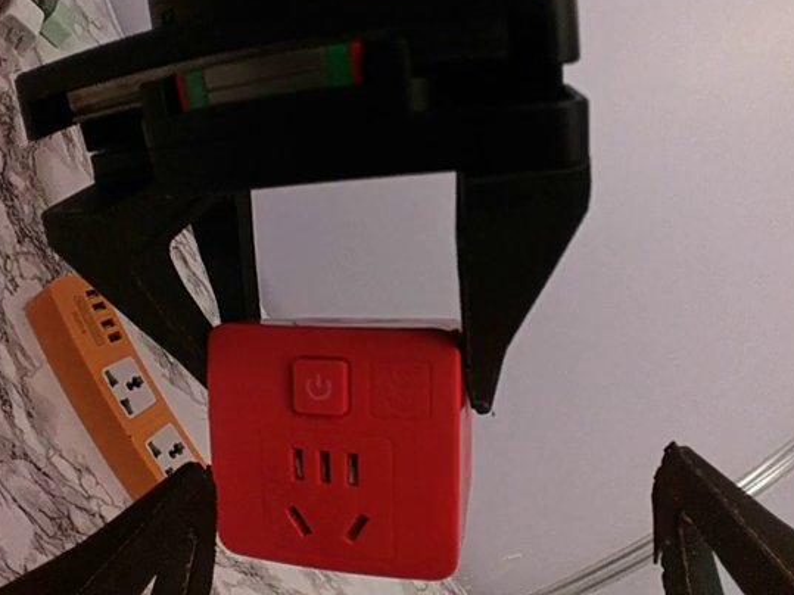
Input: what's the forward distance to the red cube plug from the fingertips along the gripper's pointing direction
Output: 1.3 cm
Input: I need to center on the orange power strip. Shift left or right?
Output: Left
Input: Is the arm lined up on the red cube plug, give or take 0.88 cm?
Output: No
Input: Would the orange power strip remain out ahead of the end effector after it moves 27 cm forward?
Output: No
